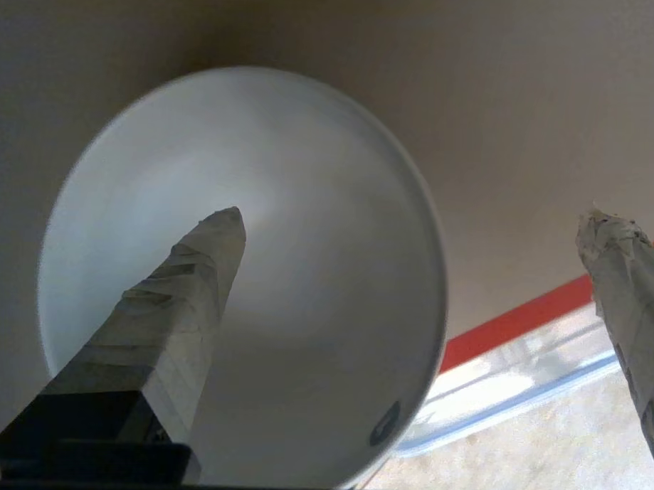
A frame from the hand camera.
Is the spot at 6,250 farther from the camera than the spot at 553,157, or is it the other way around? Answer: the spot at 6,250
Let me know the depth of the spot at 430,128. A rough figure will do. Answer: around 0.17m
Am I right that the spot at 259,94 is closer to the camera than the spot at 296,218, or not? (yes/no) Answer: yes
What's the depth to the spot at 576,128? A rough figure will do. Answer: around 0.15m
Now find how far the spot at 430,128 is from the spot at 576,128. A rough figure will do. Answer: around 0.05m
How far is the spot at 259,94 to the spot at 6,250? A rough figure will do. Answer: around 0.17m
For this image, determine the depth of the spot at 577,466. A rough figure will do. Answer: around 0.58m
